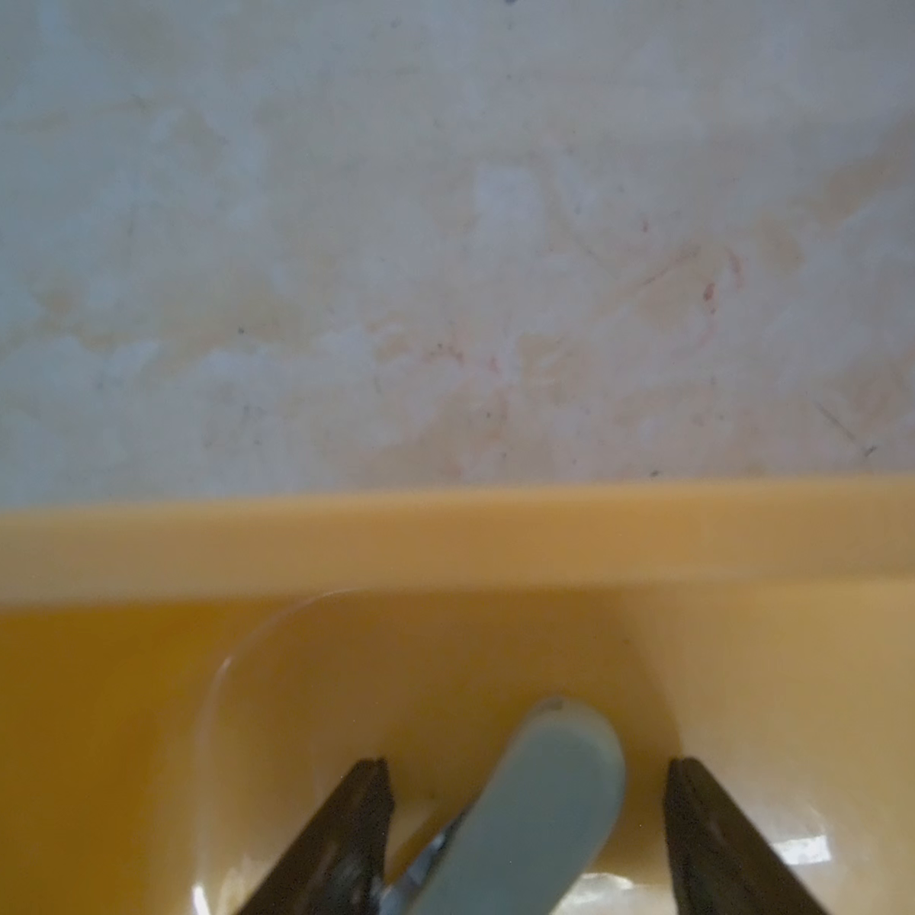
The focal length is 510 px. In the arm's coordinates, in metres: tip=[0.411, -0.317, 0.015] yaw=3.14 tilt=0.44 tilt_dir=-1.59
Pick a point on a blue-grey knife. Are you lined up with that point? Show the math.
Blue-grey knife: at (544, 825)
Spot straight below the gripper: (503, 760)
Offset right in the image ≈ 0.006 m
Offset up in the image ≈ -0.001 m
Image right, in the arm's axes = (cos(yaw), sin(yaw)) = (cos(3.14), sin(3.14)) = (-1.000, 0.002)
Image up, in the arm's axes = (-sin(yaw), cos(yaw)) = (-0.002, -1.000)
Move = offset right × image right + offset up × image up = 0.006 × (-1.000, 0.002) + (-0.001) × (-0.002, -1.000) = (-0.006, 0.001) m
Target = tip + move = (0.411, -0.317) + (-0.006, 0.001) = (0.405, -0.316) m
Length of the move = √((-0.006)² + 0.001²) = 0.006 m
Lined up (within 0.02 m)? 0.006 < 0.02, so yes
